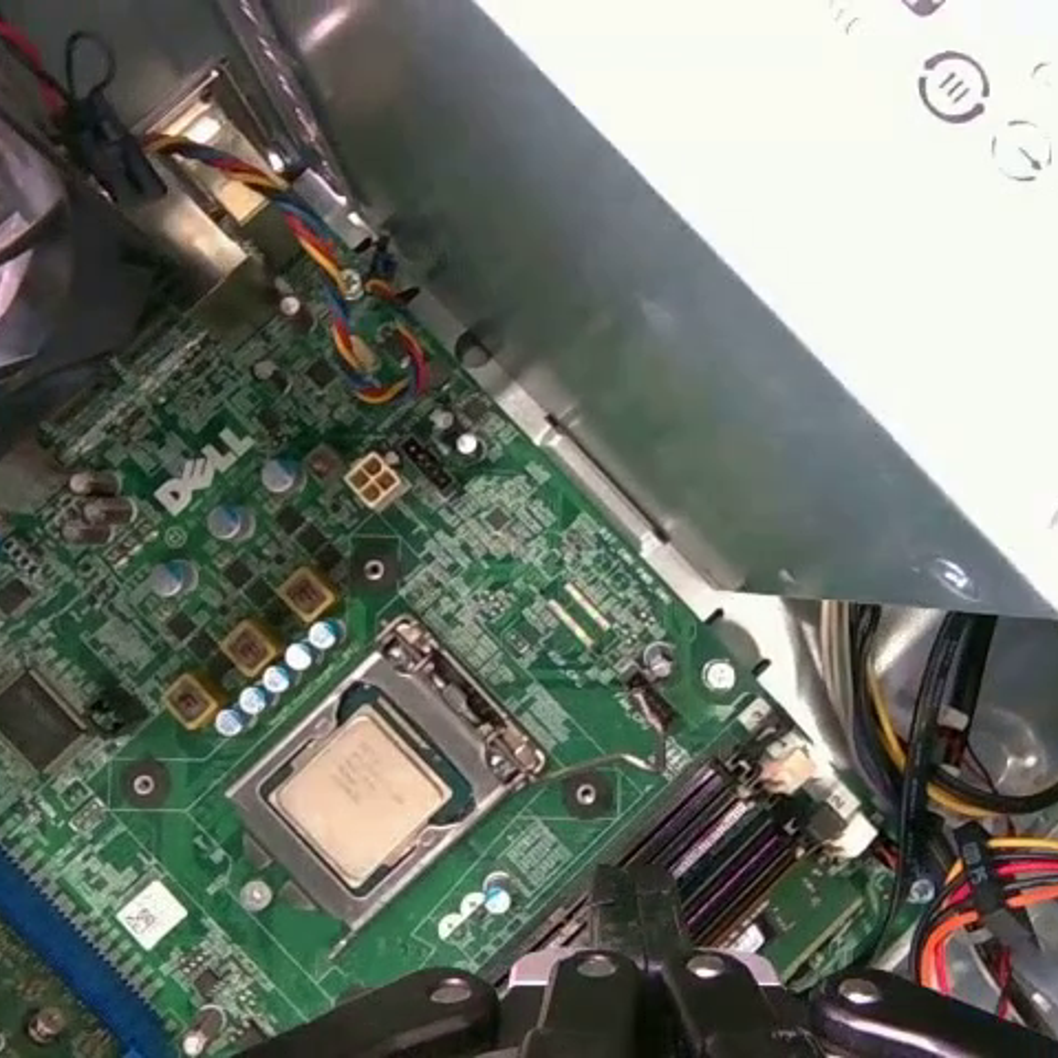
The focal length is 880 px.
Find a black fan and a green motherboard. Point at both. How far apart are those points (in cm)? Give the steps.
Black fan: at (58, 281), depth ≈ 14.9 cm
Green motherboard: at (314, 693), depth ≈ 20.9 cm
Gap in the image plane ≈ 8.6 cm
Depth gap = 20.9 - 14.9 = 6.0 cm
Total distance = √(gap in the image plane² + depth gap²) = √(8.6² + 6.0²) = 10.5 cm
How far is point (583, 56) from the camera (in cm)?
7.6
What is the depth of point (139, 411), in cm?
21.2
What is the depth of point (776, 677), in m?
0.23
